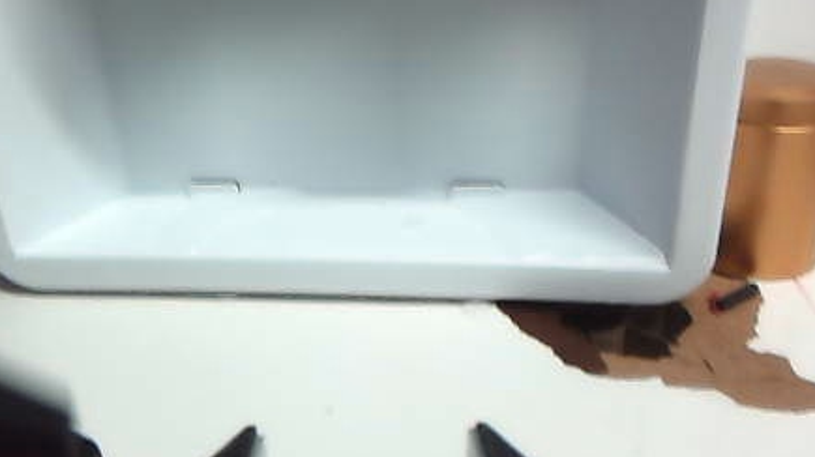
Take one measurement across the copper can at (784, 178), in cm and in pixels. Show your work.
Physical span ≈ 7.4 cm
Edges: (769, 280), (802, 60)
Apparent span = √((802 - 769)² + (280 - 60)²) = 222 px
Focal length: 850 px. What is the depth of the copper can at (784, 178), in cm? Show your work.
Depth = focal length · physical span / apparent span = 850 · 7.4 / 222 = 28.3 cm
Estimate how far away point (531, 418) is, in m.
0.236
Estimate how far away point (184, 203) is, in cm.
33.3
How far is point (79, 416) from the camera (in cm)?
26.2
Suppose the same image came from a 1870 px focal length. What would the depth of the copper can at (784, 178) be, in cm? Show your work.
Depth = focal length · physical span / apparent span = 1870 · 7.4 / 222 = 62.3 cm
